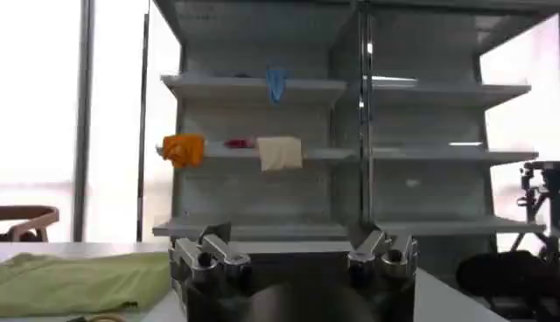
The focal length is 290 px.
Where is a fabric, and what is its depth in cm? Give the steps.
Pixel: (281, 148)
Edge pixels: (259, 154), (301, 152)
Size in pixels = √((301 − 259)² + (154 − 152)²) = 42 px
Physical size ≈ 19.8 cm
Depth = focal length × physical size / size in pixels = 290 × 19.8 / 42 = 136.7 cm
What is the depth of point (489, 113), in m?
1.756
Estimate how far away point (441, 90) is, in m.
1.412
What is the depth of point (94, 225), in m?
1.875
